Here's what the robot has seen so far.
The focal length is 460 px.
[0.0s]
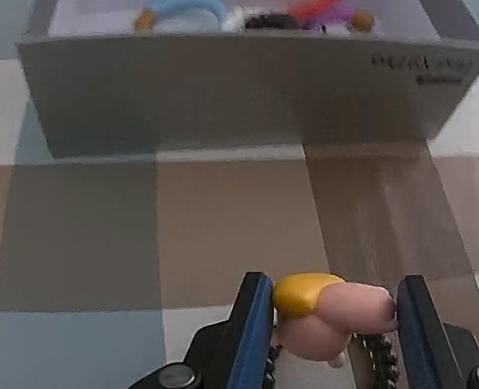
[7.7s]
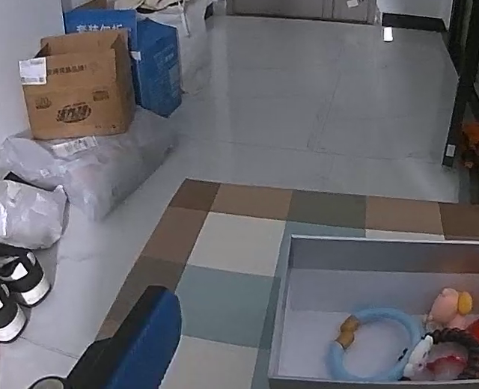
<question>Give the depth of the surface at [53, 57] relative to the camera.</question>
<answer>The surface at [53, 57] sits about 100.8 cm away.</answer>
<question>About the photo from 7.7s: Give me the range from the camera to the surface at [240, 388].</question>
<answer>Estimated at 24.5 cm.</answer>
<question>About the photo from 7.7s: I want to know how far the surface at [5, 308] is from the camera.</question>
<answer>Approximately 75.1 cm.</answer>
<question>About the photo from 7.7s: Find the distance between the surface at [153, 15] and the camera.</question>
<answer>Somewhere near 139.0 cm.</answer>
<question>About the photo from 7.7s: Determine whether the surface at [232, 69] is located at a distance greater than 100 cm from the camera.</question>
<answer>Yes.</answer>
